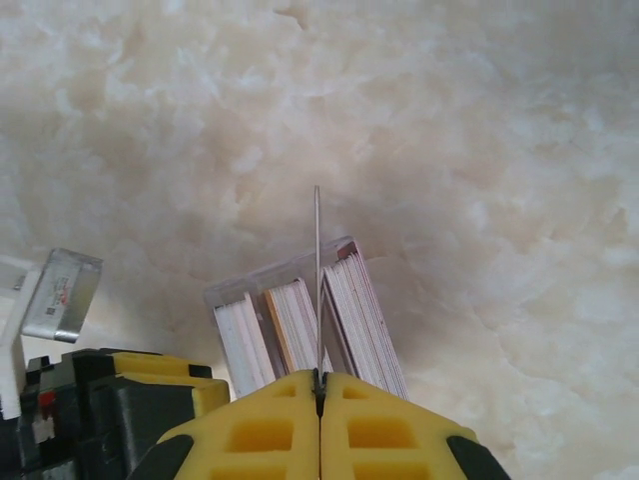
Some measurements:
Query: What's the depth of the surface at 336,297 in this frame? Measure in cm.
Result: approximately 18 cm
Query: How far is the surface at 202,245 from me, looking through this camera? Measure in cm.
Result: approximately 29 cm
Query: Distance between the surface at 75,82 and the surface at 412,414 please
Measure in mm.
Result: approximately 366 mm
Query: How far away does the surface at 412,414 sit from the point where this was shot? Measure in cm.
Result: approximately 7 cm
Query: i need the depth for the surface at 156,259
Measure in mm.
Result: approximately 295 mm
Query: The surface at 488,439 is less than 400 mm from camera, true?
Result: yes
